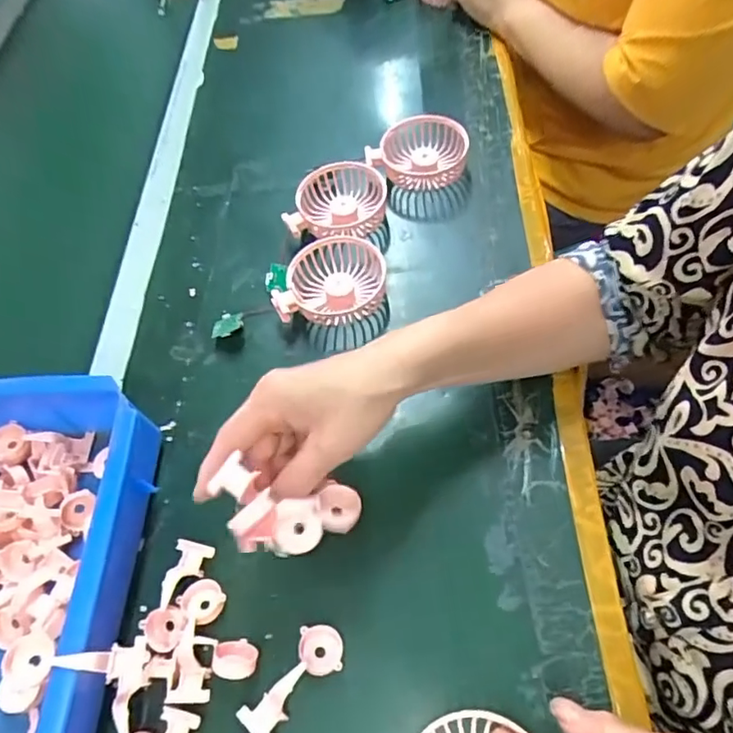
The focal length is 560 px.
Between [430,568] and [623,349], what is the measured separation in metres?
0.216

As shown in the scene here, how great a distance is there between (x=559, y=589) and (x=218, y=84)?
0.795m

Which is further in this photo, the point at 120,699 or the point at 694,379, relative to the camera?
the point at 120,699

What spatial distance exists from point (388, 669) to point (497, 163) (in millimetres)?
494

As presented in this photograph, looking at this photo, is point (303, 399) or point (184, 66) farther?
point (184, 66)

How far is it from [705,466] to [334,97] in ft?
2.493

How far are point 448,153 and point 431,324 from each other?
28.5cm

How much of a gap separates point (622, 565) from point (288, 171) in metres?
0.847

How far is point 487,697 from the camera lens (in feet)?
1.215

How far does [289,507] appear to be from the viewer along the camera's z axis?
1.123 feet

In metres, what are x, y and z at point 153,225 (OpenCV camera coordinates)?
(-0.253, -0.167, 0.661)

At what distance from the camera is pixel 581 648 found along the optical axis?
14.13 inches

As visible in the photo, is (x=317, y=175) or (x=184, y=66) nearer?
(x=317, y=175)

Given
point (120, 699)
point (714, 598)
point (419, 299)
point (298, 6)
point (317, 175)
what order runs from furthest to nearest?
point (298, 6) > point (317, 175) > point (419, 299) > point (120, 699) > point (714, 598)

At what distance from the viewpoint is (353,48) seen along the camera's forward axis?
0.749 m

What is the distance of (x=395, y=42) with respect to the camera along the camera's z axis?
2.450ft

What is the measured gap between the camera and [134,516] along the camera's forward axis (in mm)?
428

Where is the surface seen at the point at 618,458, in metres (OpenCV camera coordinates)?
(0.243, 0.089, 0.536)

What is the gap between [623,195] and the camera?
2.421 ft

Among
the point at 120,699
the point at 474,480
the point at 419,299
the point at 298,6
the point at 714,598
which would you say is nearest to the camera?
the point at 714,598

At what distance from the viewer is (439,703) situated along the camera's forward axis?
0.371 metres

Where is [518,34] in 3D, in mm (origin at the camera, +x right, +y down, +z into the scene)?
(189, -414, 693)

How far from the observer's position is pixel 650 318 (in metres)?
0.383
